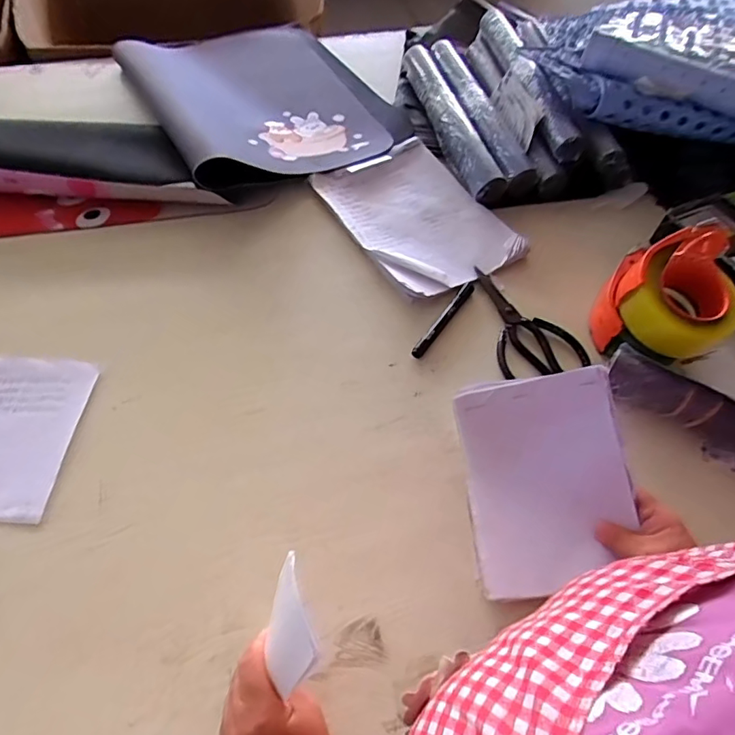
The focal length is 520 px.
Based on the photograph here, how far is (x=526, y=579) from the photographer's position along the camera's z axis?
0.494m

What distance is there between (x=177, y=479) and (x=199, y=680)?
0.190 meters

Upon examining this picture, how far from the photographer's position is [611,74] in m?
0.811

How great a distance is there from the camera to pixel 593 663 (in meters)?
0.264

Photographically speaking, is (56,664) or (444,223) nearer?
(56,664)

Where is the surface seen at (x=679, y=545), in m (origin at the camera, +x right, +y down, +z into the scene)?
(0.276, 0.157, 0.460)

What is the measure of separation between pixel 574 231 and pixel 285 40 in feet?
2.260

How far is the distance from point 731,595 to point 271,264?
1.993ft

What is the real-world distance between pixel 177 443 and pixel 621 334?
1.733ft

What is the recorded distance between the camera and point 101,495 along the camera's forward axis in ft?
1.762

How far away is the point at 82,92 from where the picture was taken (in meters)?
0.984

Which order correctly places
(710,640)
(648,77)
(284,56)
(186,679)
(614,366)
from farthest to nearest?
1. (284,56)
2. (648,77)
3. (614,366)
4. (186,679)
5. (710,640)

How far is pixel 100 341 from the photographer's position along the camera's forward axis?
2.097 feet

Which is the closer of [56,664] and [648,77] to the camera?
[56,664]

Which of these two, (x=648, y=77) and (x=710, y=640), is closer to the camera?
(x=710, y=640)

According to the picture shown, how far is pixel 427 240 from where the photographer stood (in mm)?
746

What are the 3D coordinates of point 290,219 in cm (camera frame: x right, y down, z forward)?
(-11.1, -21.4, 75.1)

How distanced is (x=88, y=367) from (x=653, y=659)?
0.612 meters

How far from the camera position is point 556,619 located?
12.29 inches

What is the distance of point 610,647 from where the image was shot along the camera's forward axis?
0.880 feet

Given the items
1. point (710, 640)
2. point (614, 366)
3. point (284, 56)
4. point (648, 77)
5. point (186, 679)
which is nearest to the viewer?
point (710, 640)

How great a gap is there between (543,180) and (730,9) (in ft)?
2.820

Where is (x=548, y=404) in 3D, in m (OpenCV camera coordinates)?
(0.183, 0.038, 0.526)
